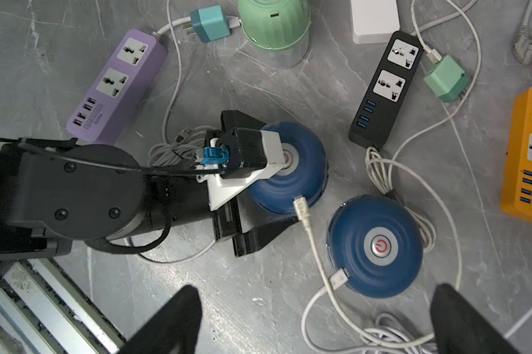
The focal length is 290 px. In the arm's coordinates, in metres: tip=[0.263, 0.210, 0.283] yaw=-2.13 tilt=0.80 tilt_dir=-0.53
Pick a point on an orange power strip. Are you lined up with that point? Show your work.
Orange power strip: pixel (530, 188)
Spot straight below the gripper: (315, 260)
Gap right in the image: about 0.254 m
Gap up in the image: about 0.077 m
Image right, in the arm's axes = (cos(yaw), sin(yaw)) = (cos(-2.13), sin(-2.13)) = (-0.531, -0.848)
Image up, in the arm's axes = (-sin(yaw), cos(yaw)) = (0.848, -0.531)
Move = gap right * image right + gap up * image up = 0.254 * (-0.531, -0.848) + 0.077 * (0.848, -0.531) = (-0.070, -0.256) m
Goal = tip + move = (0.263, 0.210) + (-0.070, -0.256) = (0.193, -0.046) m
Distance to move = sqrt((-0.070)^2 + (-0.256)^2) = 0.265 m
Lined up (within 0.02 m)? 0.265 >= 0.02, so no
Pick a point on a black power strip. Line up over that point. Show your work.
Black power strip: pixel (384, 99)
Spot straight below the gripper: (315, 260)
Gap right in the image: about 0.090 m
Gap up in the image: about 0.185 m
Image right, in the arm's axes = (cos(yaw), sin(yaw)) = (cos(-2.13), sin(-2.13)) = (-0.531, -0.848)
Image up, in the arm's axes = (-sin(yaw), cos(yaw)) = (0.848, -0.531)
Move = gap right * image right + gap up * image up = 0.090 * (-0.531, -0.848) + 0.185 * (0.848, -0.531) = (0.109, -0.175) m
Goal = tip + move = (0.263, 0.210) + (0.109, -0.175) = (0.372, 0.035) m
Distance to move = sqrt(0.109^2 + (-0.175)^2) = 0.206 m
Already lined up (within 0.02 m)? 0.206 >= 0.02, so no
